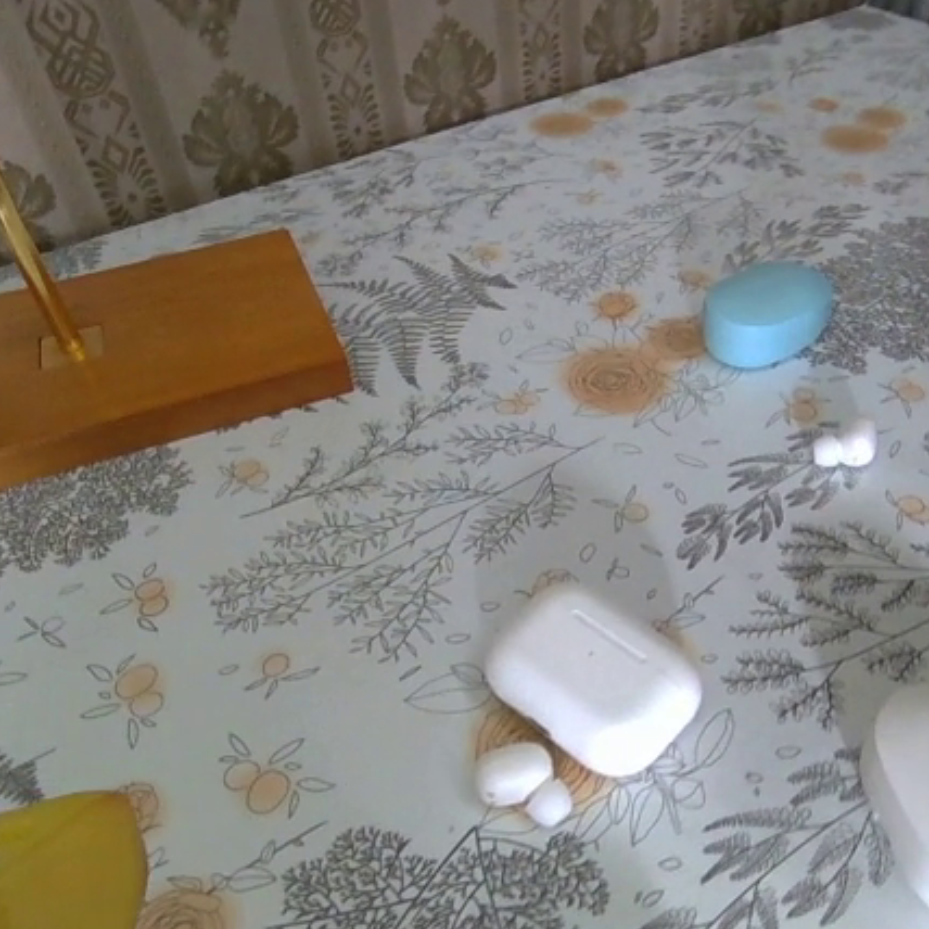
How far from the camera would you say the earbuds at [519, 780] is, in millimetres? 223 millimetres.
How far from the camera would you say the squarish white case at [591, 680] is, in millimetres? 233 millimetres.
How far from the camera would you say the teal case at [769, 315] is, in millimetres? 346 millimetres.
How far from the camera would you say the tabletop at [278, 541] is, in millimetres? 300 millimetres.
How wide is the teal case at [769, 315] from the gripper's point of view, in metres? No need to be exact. 0.05 metres.
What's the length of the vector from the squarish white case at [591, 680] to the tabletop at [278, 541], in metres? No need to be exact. 0.13 metres.
